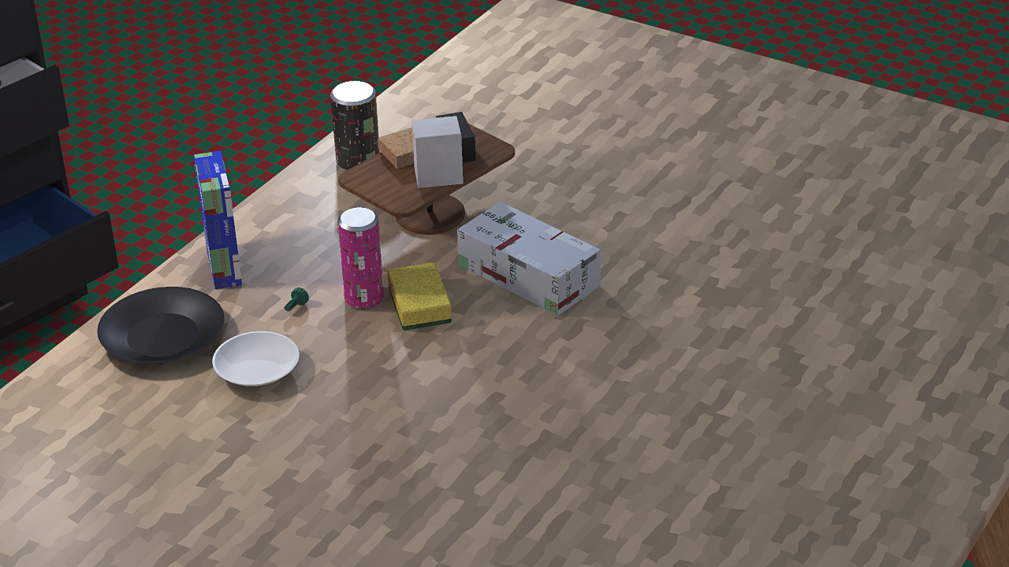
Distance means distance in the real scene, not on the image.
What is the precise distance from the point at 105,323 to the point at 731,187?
917 millimetres

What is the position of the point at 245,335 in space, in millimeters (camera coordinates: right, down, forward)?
(-337, 67, 2492)

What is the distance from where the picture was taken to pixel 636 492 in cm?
226.2

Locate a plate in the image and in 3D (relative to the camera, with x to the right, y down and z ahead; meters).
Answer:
(161, 324), at (-0.455, 0.055, 2.539)

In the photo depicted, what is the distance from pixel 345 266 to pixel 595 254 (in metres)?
0.332

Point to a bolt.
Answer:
(297, 298)

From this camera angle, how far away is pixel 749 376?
2.434 m

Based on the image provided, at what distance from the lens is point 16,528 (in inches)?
87.94

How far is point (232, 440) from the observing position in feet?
7.719

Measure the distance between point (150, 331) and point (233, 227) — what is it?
0.577 feet

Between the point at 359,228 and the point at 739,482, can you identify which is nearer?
the point at 739,482

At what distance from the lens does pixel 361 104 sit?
2.767 metres

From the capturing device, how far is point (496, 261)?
2.580 metres

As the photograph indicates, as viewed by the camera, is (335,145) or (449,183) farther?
(335,145)

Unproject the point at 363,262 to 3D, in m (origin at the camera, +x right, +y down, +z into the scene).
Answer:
(-0.186, -0.027, 2.514)

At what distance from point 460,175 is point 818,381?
0.574m

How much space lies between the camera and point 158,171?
439.5cm

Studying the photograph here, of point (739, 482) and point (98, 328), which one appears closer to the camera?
point (739, 482)

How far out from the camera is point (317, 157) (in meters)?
2.874
